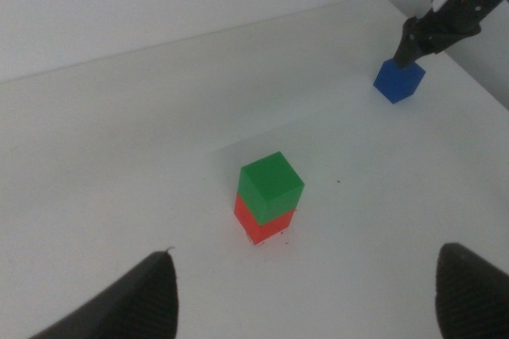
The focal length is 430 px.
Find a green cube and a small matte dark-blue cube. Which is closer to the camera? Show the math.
Green cube: pixel (270, 186), depth: about 44.2 cm
Small matte dark-blue cube: pixel (398, 81), depth: about 67.9 cm
Comparison: 44.2 < 67.9
Closer: green cube
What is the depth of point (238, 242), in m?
0.51
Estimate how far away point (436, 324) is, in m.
0.50
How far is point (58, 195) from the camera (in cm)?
50.8
